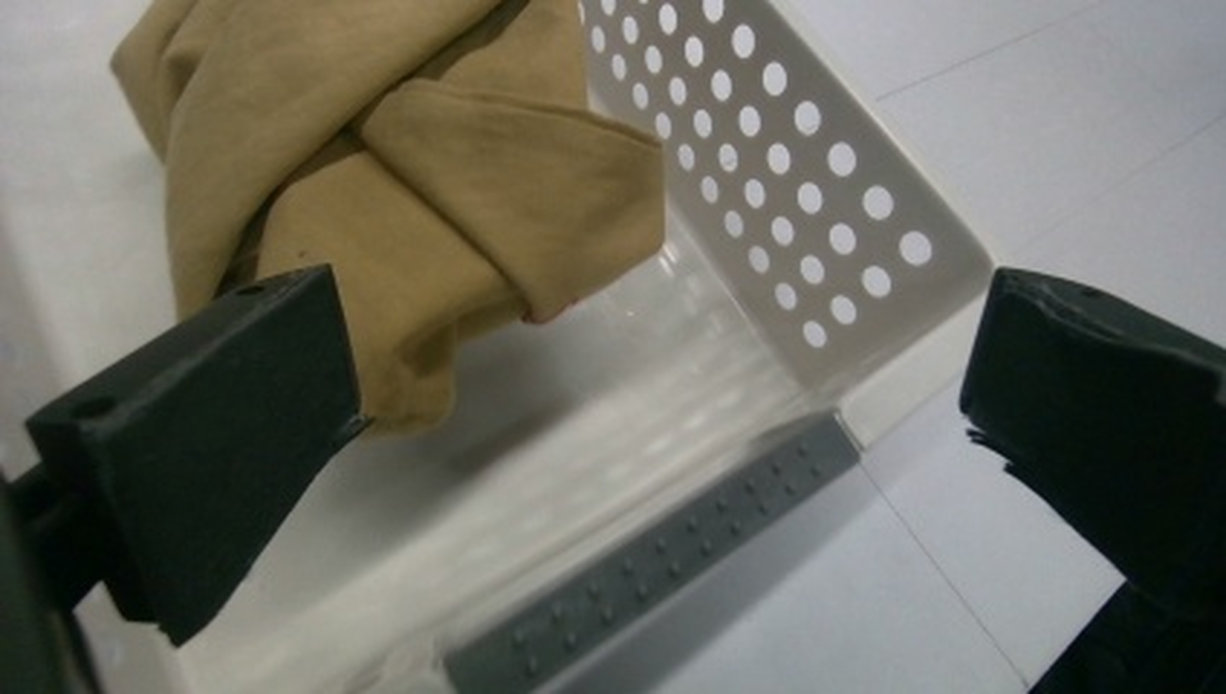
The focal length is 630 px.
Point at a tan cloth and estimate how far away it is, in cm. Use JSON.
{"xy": [380, 140], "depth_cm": 13.3}
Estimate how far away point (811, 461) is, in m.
0.110
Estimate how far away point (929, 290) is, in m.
0.157
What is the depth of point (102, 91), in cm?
20.5
